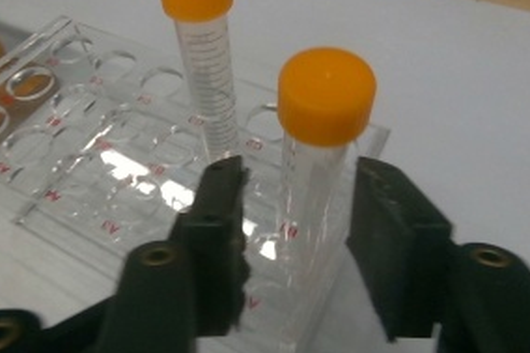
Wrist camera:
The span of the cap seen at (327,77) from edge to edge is two centimetres.
